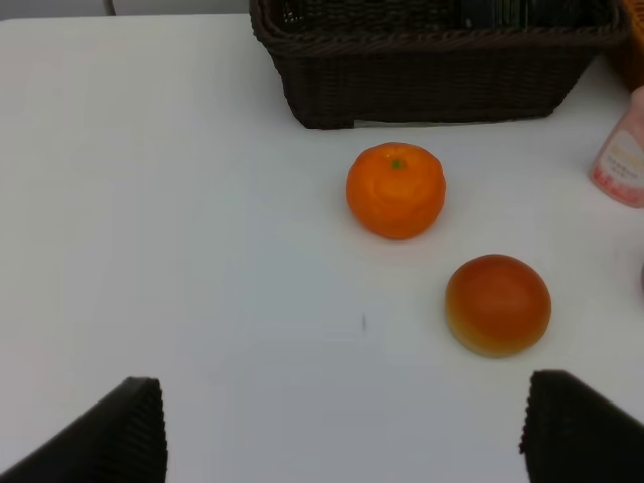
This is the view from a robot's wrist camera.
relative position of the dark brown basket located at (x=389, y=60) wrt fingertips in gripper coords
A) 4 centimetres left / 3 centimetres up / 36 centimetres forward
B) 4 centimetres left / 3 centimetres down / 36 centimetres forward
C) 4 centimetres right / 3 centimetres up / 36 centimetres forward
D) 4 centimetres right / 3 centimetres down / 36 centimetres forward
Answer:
C
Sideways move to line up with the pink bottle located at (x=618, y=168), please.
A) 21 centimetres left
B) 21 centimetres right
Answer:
B
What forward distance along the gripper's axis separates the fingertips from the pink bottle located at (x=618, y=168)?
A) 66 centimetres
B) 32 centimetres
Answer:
B
